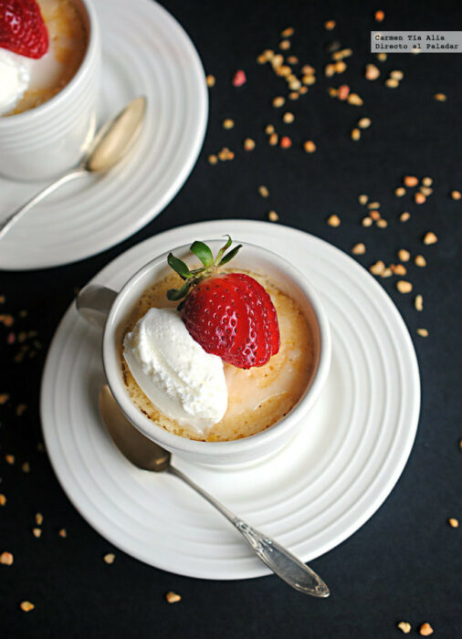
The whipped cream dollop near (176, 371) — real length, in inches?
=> It comes to about 1.9 in.
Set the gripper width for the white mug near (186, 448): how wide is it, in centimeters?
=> Maybe 8.8 cm.
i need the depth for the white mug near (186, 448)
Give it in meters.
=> The depth is 0.397 m.
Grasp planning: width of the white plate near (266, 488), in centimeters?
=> Something like 16.5 cm.
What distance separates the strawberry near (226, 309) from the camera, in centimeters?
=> I'd say 39.3 cm.
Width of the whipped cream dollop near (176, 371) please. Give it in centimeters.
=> Just about 2.8 cm.
